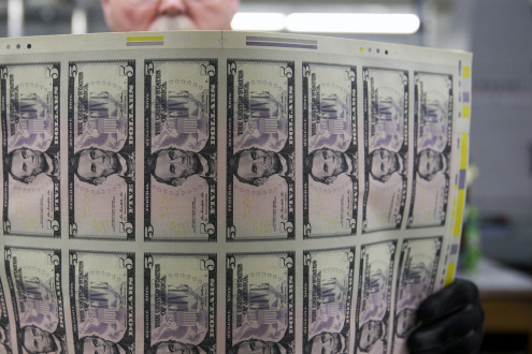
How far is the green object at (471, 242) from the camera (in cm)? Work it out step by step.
Opposite edges: (475, 206), (468, 271)
Physical size ≈ 26.7 cm
Apparent size = √((475 − 468)² + (271 − 206)²) = 65 px
Focal length ≈ 540 px
Distance from the camera = focal length × physical size ÷ apparent size = 540 × 26.7 ÷ 65 = 221.8 cm
